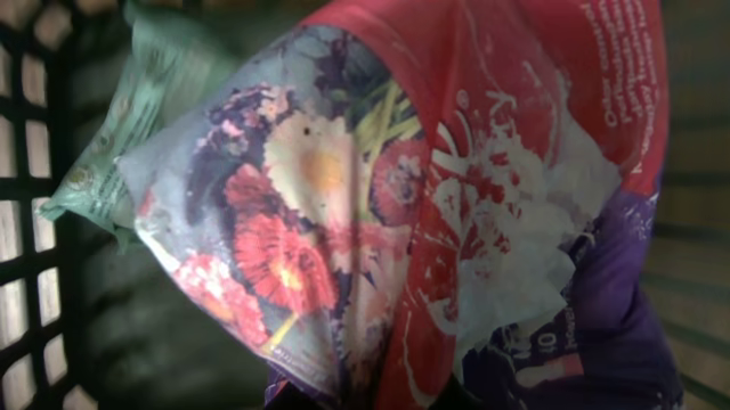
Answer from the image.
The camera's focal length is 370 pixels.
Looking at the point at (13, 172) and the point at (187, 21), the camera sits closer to the point at (13, 172).
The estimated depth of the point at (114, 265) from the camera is 0.21 m.
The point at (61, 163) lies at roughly 0.19 m from the camera.
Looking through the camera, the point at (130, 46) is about 0.20 m away.
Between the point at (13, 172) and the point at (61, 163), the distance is 0.03 m.
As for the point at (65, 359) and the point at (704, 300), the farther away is the point at (704, 300).
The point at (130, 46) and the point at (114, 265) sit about 0.12 m from each other.
